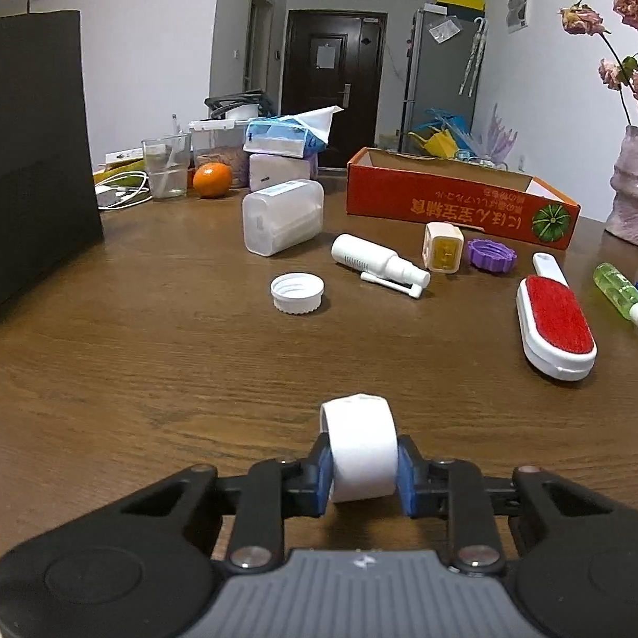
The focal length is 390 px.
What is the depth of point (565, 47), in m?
1.177
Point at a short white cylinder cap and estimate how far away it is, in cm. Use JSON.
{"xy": [297, 292], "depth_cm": 28.9}
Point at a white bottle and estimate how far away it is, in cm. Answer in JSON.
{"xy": [381, 264], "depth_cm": 33.2}
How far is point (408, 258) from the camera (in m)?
0.398
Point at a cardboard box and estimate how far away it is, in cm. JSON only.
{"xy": [514, 205], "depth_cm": 47.2}
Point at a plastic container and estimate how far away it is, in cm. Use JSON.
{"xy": [283, 215], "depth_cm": 35.8}
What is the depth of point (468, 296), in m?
0.341
